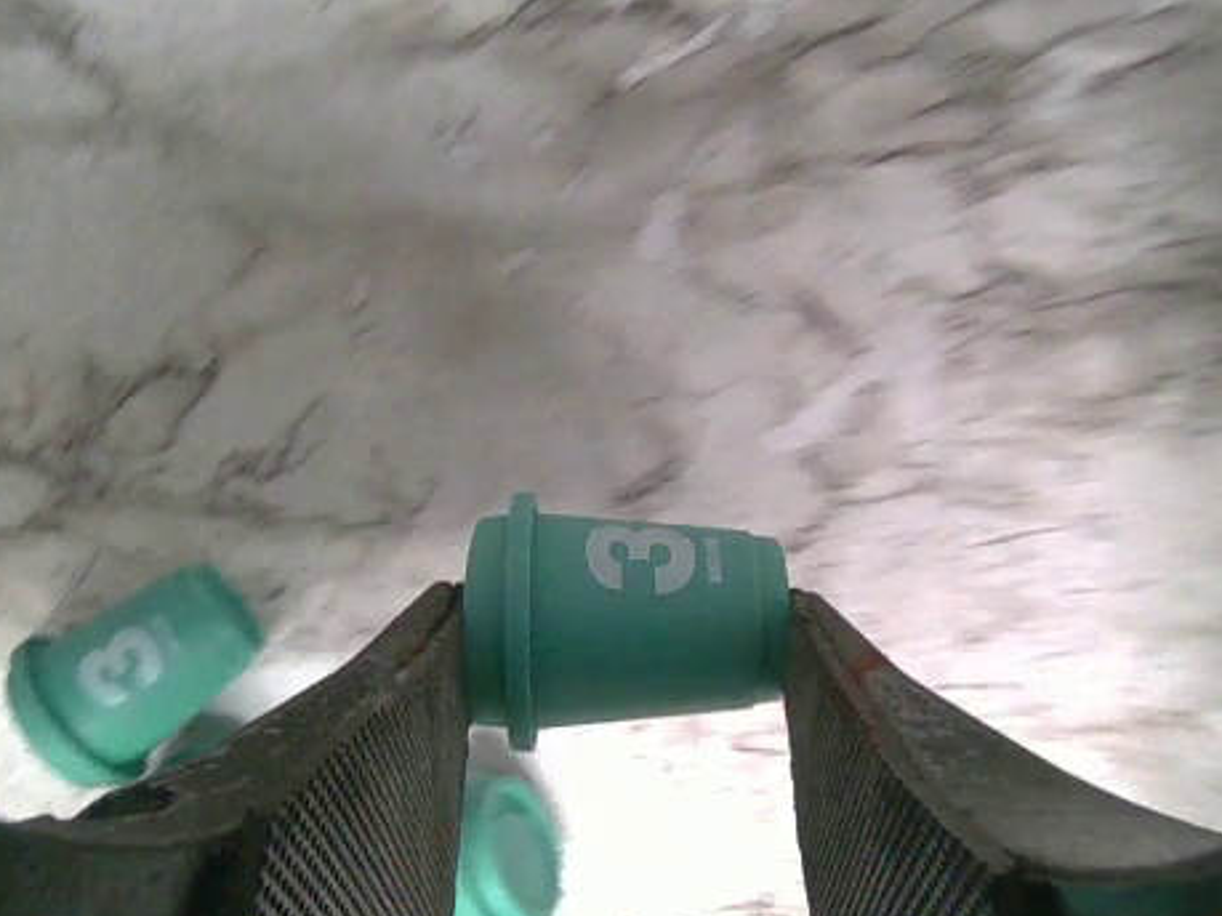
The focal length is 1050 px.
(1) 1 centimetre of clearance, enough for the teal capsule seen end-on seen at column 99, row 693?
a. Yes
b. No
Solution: b
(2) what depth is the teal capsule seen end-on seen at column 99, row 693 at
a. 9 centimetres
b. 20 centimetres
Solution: b
